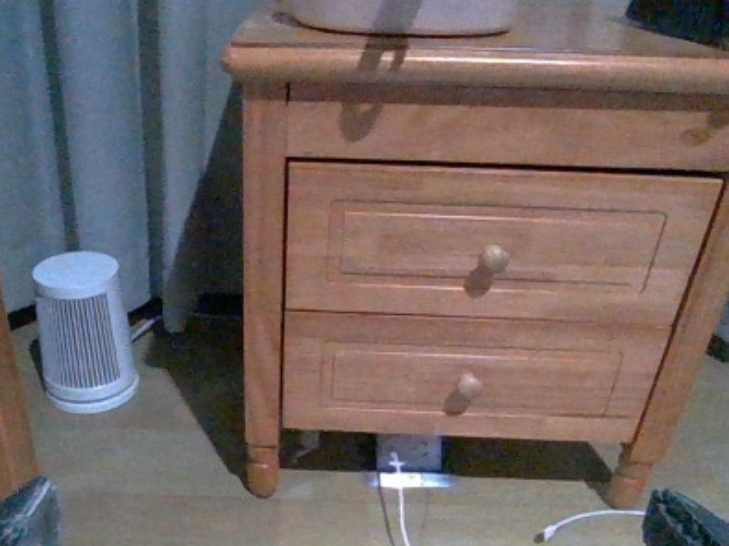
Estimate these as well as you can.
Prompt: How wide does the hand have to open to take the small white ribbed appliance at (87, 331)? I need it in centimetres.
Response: 11.7 cm.

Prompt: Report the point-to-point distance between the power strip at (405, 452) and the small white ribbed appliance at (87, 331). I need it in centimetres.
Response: 43.8 cm.

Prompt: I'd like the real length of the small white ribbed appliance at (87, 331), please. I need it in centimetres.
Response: 22.2 cm.

